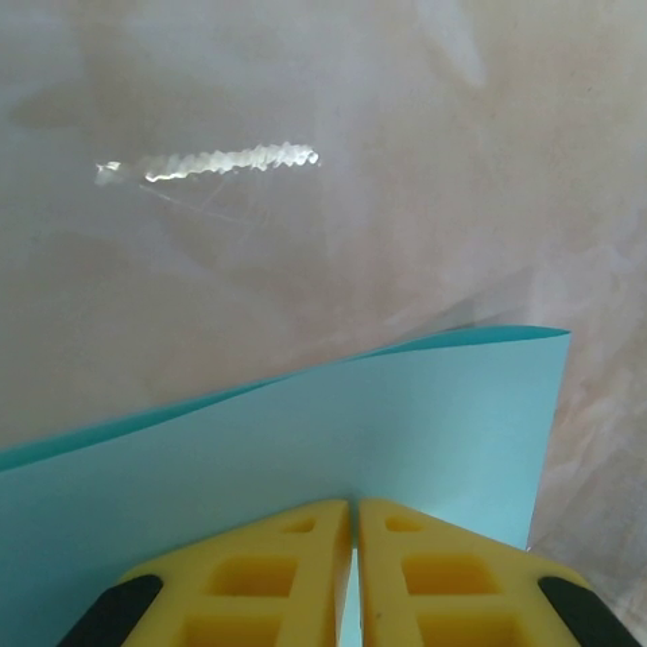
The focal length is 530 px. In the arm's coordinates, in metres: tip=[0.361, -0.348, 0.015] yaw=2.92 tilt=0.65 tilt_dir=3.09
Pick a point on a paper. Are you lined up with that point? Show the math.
Paper: pixel (432, 423)
Going straight down, the gripper lands at: (348, 521)
Gap right in the picture ≈ 0.019 m
Gap up in the picture ≈ 0.013 m
Picture right, in the arm's axes = (cos(yaw), sin(yaw)) = (cos(2.92), sin(2.92)) = (-0.976, 0.220)
Picture up, in the arm's axes = (-sin(yaw), cos(yaw)) = (-0.220, -0.976)
Move = gap right × picture right + gap up × picture up = 0.019 × (-0.976, 0.220) + 0.013 × (-0.220, -0.976) = (-0.021, -0.009) m
Target = tip + move = (0.361, -0.348) + (-0.021, -0.009) = (0.340, -0.357) m
Length of the move = √((-0.021)² + (-0.009)²) = 0.023 m
Lined up (within 0.02 m)? 0.023 ≥ 0.02, so no
